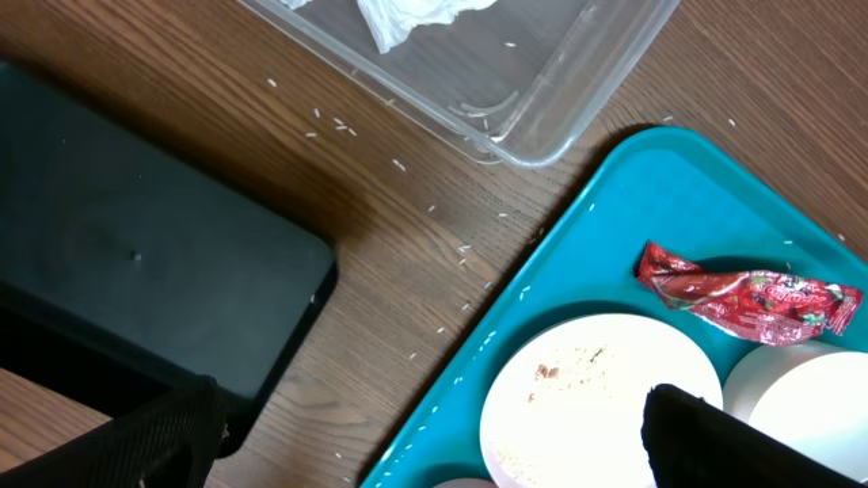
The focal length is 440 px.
1. The white bowl at (562,434) stays put; if you carried the red foil wrapper there, would you move it right or left across the image?
left
2. When the red foil wrapper is moved to the white bowl at (562,434), is the motion up or down in the image?
down
